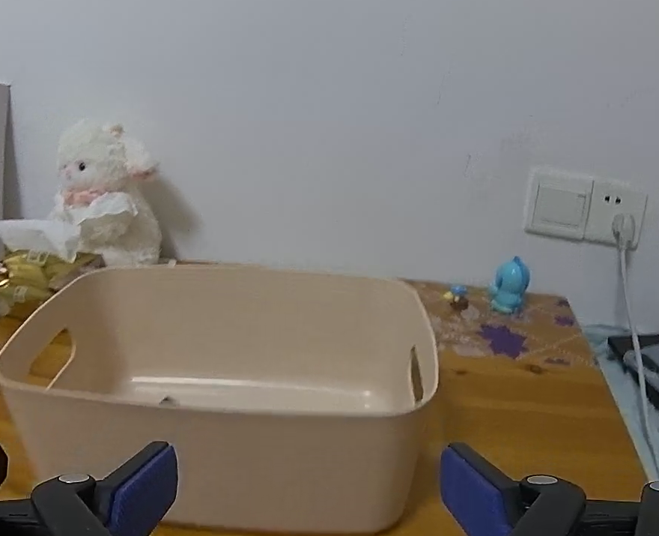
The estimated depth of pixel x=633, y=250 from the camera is 71.7 centimetres.
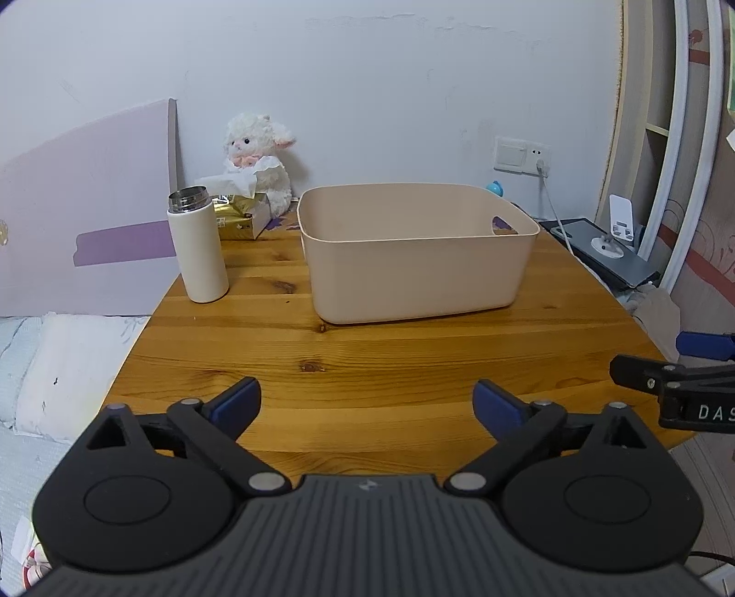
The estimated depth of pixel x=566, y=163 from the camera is 78.7 centimetres.
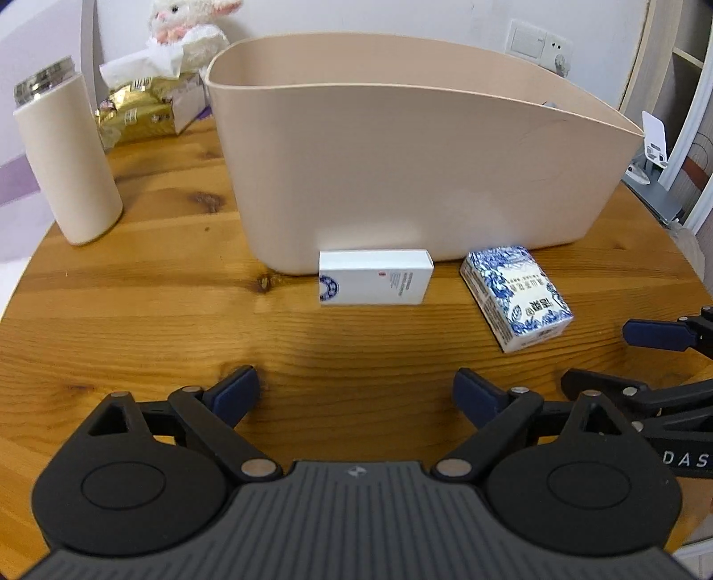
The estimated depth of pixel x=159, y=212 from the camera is 23.8 centimetres.
